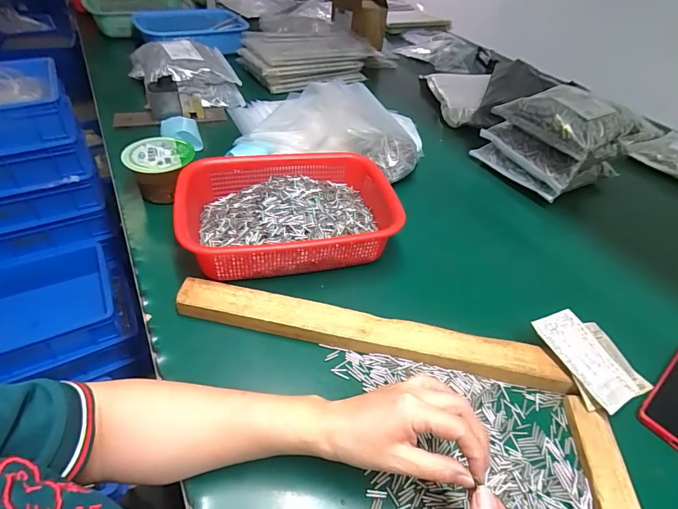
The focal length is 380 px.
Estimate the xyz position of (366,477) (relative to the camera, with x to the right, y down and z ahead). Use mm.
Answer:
(24, 198, 339)

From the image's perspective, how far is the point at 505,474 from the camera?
34.8 centimetres

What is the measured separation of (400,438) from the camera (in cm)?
28.0

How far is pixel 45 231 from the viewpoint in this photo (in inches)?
40.70

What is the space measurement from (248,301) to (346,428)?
0.205 metres

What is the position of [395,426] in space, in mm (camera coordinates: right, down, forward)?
(41, 126, 281)

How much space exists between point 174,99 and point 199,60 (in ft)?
0.498

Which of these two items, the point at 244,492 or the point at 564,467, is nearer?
the point at 244,492

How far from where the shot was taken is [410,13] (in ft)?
4.835

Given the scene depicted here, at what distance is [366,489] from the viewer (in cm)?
33.3

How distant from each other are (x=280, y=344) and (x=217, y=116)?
1.934ft

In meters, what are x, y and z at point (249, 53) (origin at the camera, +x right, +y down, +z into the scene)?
(-0.228, -0.513, 0.976)

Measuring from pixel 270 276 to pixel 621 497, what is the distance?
41.5 cm

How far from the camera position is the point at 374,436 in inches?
11.14

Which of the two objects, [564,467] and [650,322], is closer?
[564,467]

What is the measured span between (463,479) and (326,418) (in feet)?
0.356

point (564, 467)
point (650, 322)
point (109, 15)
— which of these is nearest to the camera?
point (564, 467)

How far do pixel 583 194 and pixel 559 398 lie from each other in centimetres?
47.5

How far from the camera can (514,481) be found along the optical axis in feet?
1.129

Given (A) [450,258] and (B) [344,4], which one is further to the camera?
(B) [344,4]

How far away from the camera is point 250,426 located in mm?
306

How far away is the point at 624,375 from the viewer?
1.412ft

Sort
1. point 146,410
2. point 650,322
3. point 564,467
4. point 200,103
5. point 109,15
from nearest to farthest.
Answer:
point 146,410, point 564,467, point 650,322, point 200,103, point 109,15
